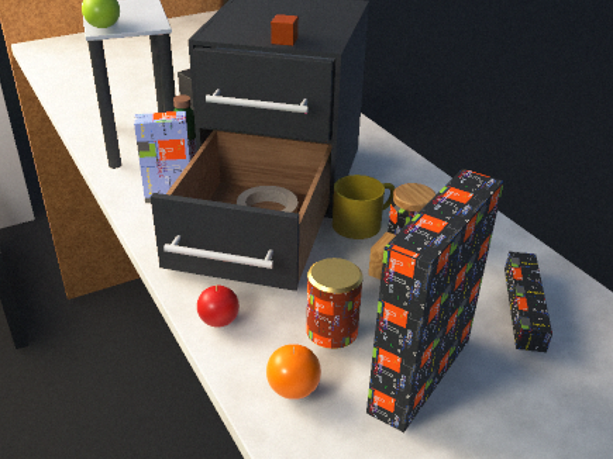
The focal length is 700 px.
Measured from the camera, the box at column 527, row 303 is 100.7 cm away.
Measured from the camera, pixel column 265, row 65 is 109.3 cm away.
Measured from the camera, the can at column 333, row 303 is 92.0 cm away.
